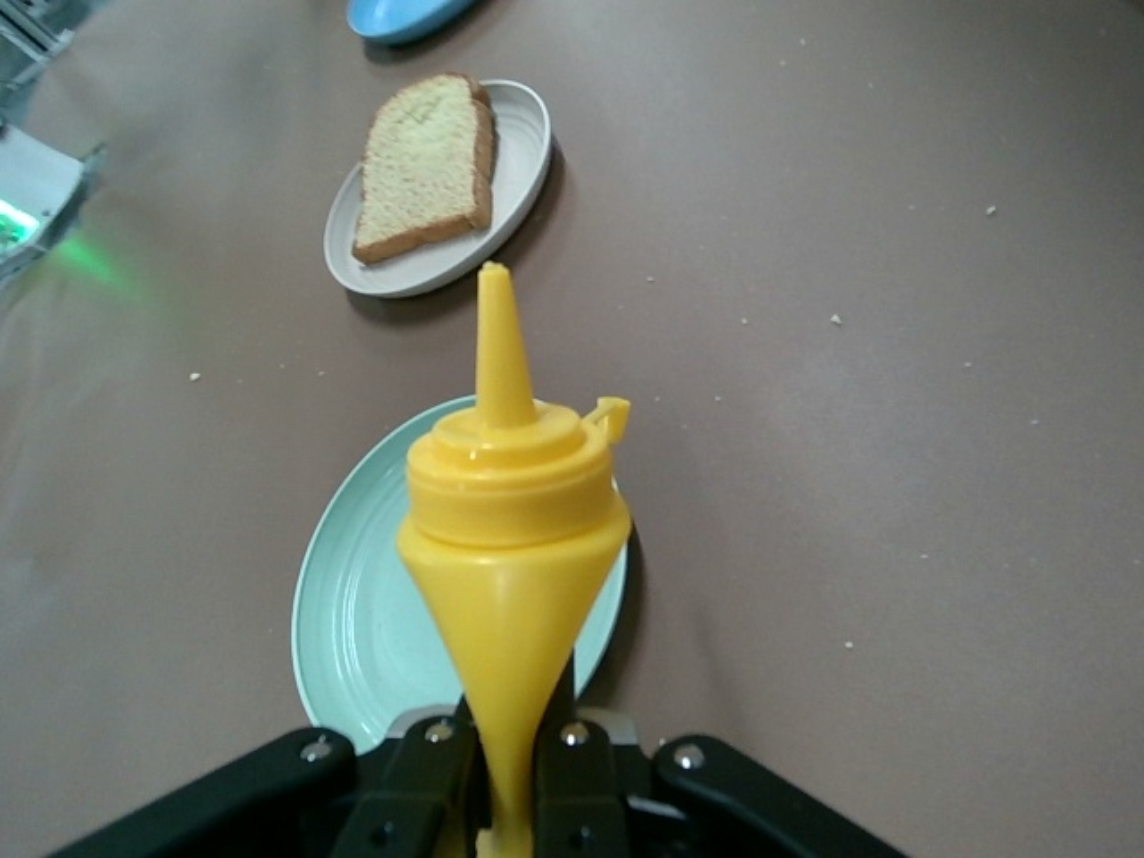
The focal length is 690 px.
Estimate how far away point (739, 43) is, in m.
0.461
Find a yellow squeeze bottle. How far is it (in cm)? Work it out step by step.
Pixel: (513, 531)
Endpoints: (400, 531), (597, 590)
Size in the image = sqrt((597 - 400)^2 + (590 - 531)^2) = 206 px
Actual size ≈ 3.7 cm
Distance = focal length * actual size / size in the image = 690 * 3.7 / 206 = 12.4 cm
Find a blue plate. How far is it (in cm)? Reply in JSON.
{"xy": [370, 660], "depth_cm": 36.3}
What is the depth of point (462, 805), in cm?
10.5
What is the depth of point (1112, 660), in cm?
23.4
